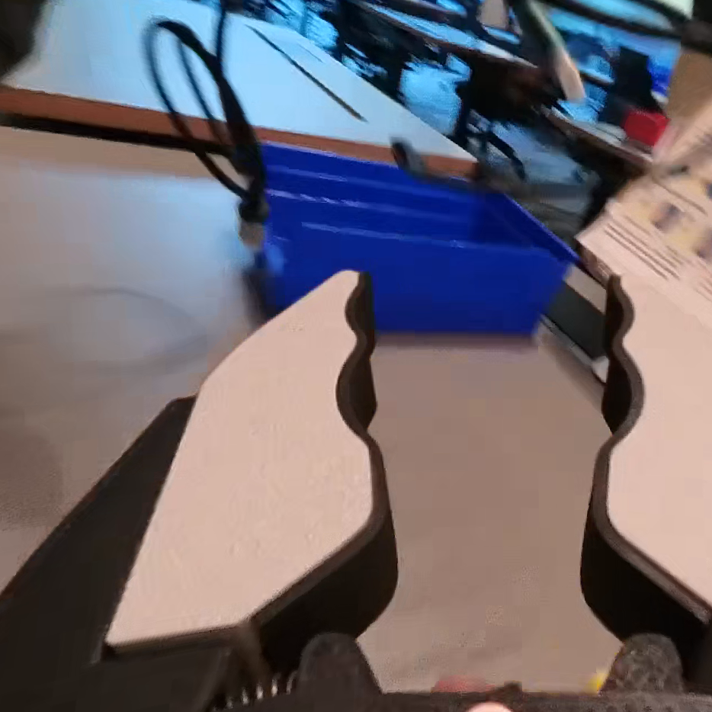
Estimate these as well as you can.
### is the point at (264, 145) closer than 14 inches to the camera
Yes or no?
no

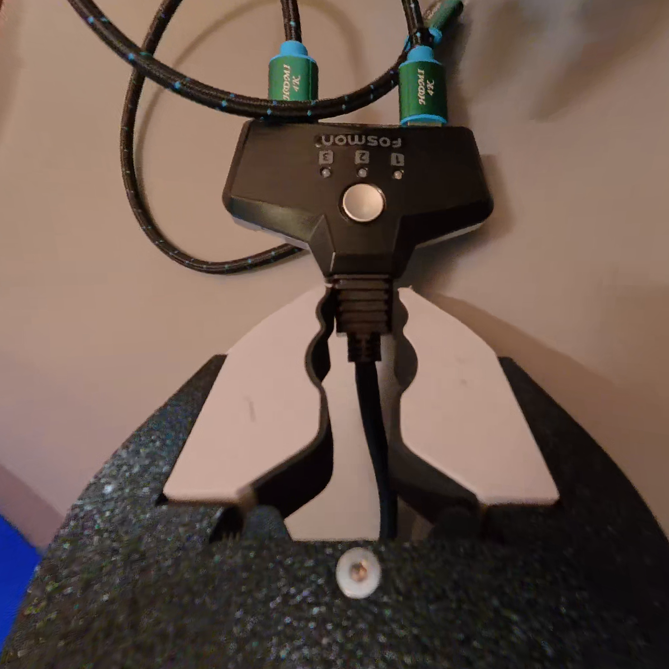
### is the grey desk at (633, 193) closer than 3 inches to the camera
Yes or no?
no

